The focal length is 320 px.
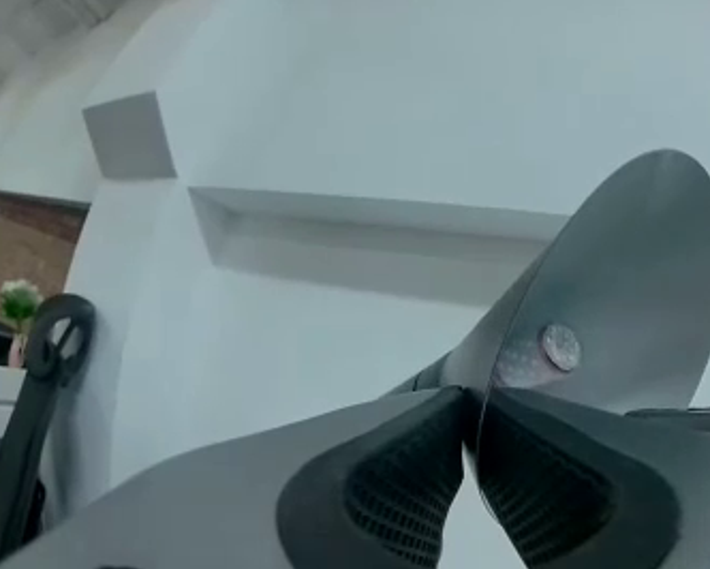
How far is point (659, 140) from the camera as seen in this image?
38.7cm

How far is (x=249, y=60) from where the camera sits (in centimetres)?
79.9

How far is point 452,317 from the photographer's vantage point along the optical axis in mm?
635

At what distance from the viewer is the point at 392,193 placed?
563 millimetres

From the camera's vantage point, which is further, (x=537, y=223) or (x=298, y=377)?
(x=298, y=377)

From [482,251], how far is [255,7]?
92.6 centimetres

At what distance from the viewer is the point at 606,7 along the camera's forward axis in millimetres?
472

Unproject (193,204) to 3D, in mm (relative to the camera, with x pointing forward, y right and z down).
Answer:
(787, -399, -180)

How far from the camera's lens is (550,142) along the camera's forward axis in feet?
1.550

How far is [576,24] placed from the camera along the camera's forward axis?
1.625 ft

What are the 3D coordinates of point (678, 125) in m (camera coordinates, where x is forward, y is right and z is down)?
(0.372, 0.623, -0.309)

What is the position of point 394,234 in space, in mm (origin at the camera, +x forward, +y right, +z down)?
(719, 85, -111)

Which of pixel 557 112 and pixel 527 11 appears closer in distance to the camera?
pixel 557 112

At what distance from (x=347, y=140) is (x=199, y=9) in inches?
23.79

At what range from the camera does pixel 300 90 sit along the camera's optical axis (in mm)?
712

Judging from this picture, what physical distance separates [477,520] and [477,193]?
619 millimetres

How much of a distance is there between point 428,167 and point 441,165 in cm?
2.4

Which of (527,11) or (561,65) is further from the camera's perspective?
(527,11)

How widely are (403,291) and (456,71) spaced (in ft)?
1.625

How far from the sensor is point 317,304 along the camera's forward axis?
749 mm

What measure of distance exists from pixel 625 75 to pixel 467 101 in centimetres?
37.3
